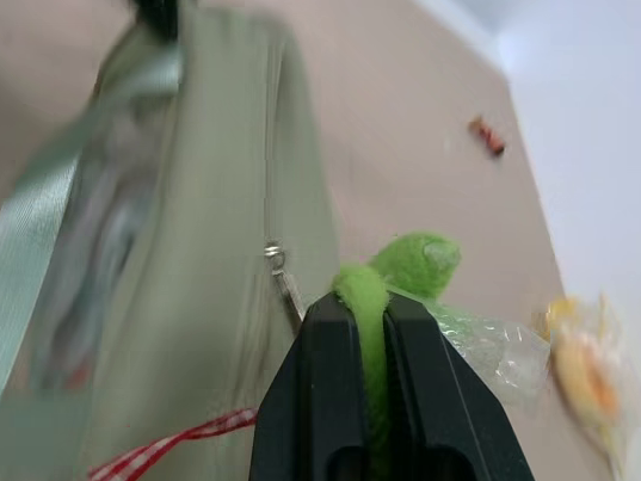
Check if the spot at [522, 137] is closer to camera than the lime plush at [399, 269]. No
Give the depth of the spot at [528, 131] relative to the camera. About 0.705 m
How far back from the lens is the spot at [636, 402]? About 0.468 m
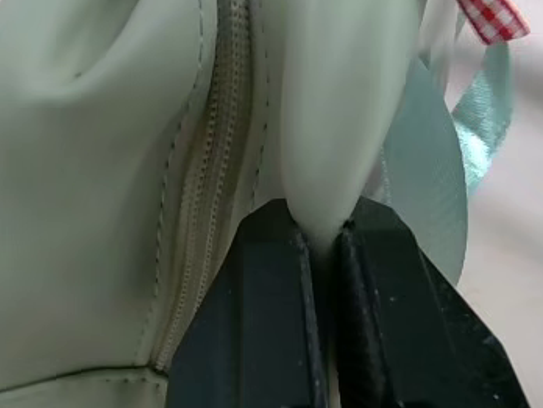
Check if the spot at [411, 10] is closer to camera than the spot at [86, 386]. Yes
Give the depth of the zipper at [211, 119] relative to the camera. About 0.099 m
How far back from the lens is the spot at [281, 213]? About 0.090 m
